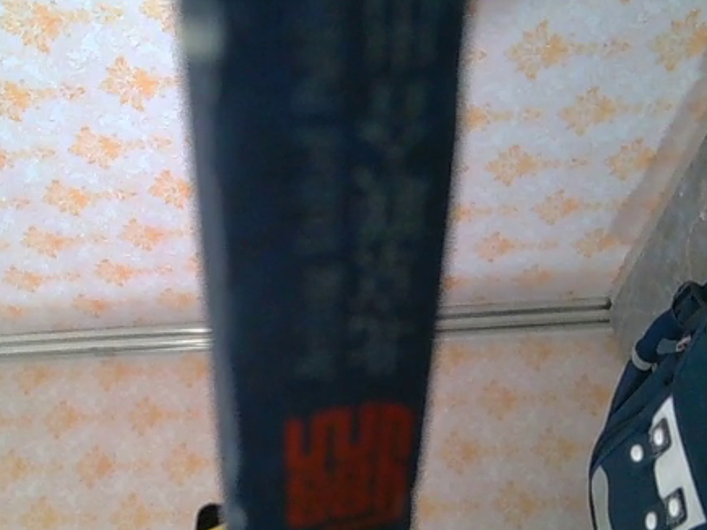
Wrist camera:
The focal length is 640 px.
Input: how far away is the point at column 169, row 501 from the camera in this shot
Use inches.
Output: roughly 31.3 inches
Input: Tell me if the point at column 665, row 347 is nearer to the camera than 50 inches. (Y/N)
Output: Y
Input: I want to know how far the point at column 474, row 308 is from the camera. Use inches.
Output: roughly 36.0 inches
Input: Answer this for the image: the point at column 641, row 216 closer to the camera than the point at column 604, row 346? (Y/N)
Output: Y
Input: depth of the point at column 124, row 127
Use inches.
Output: roughly 24.4 inches
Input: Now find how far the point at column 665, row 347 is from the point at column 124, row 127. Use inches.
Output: roughly 21.0 inches
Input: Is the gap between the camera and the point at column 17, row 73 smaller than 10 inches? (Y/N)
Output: N
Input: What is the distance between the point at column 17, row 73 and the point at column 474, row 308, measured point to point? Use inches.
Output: roughly 25.0 inches
